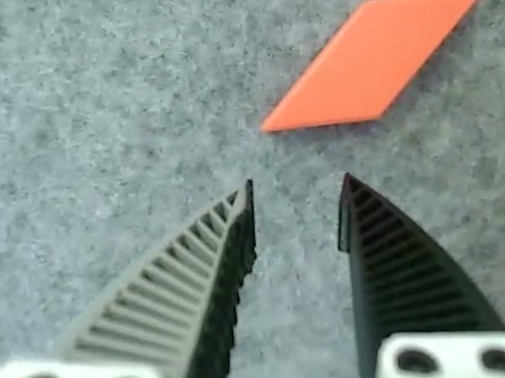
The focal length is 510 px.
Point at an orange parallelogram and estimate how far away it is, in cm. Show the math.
Location: (371, 58)
Edge pixels: (336, 33), (403, 88)
Size in the image = sqrt((403 - 336)^2 + (88 - 33)^2) = 87 px
Real size ≈ 2.6 cm
Depth = focal length * real size / size in the image = 510 * 2.6 / 87 = 15.2 cm
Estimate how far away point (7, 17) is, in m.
0.149
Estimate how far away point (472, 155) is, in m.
0.163
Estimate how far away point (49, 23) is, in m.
0.150
